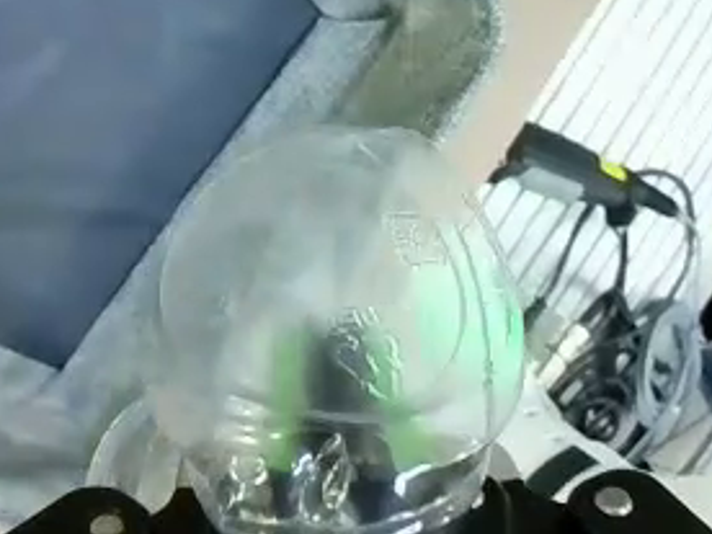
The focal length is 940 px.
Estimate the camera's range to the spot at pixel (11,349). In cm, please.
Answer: around 39.0 cm
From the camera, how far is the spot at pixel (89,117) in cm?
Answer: around 36.6 cm
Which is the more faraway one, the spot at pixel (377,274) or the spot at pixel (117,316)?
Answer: the spot at pixel (117,316)
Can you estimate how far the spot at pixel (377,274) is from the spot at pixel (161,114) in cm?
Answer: around 28.6 cm
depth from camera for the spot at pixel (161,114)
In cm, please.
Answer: around 38.4 cm
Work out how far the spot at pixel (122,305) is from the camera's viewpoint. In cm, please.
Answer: around 41.1 cm
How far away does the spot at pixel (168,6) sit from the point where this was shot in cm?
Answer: around 36.5 cm
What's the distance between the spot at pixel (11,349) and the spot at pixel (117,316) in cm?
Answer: around 5.0 cm
